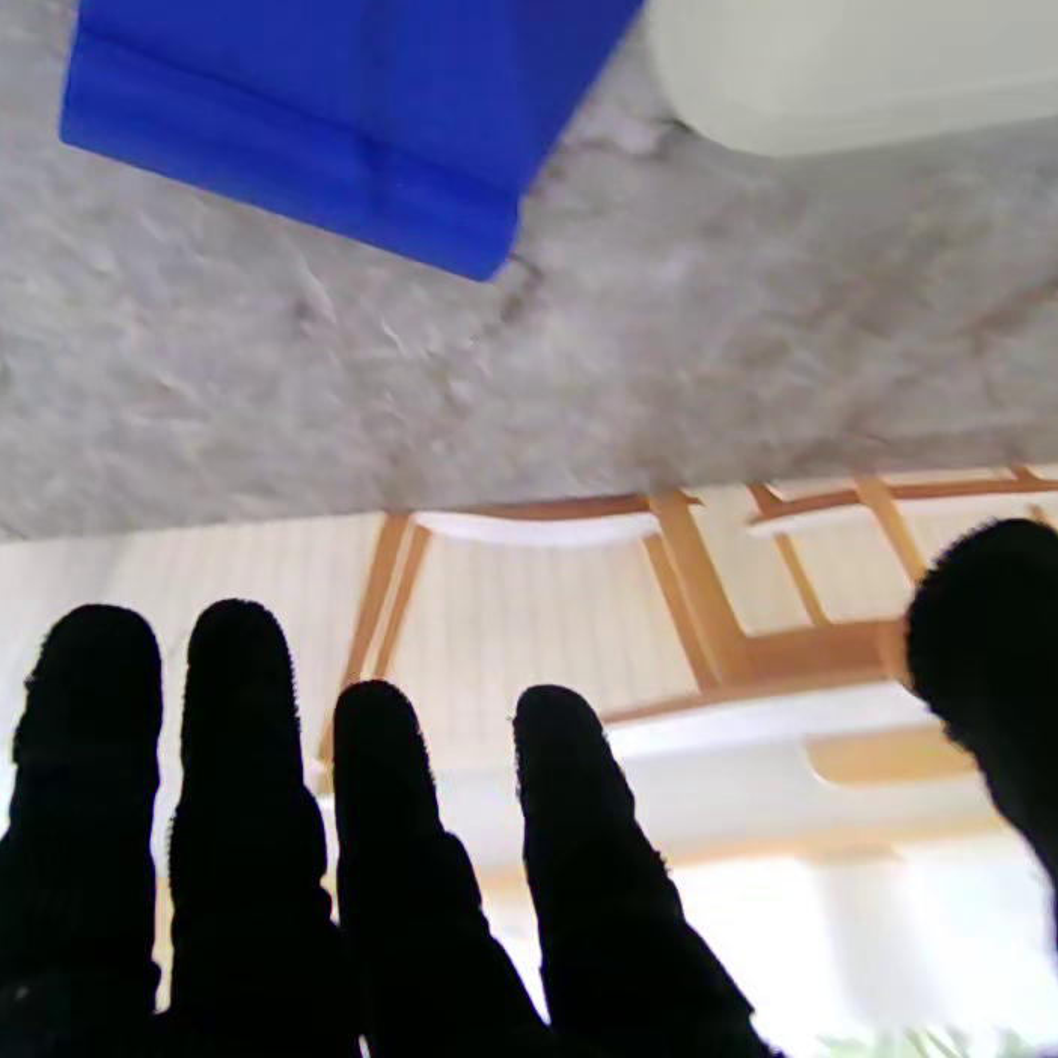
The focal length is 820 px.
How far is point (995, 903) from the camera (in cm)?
27.7
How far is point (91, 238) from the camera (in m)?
0.24
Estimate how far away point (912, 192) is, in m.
0.24
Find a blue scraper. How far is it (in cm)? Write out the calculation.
Location: (353, 92)
Edge pixels: (61, 127), (567, 127)
Apparent size = 567 - 61 = 506 px
Real size ≈ 11.8 cm
Distance = focal length * real size / apparent size = 820 * 11.8 / 506 = 19.1 cm
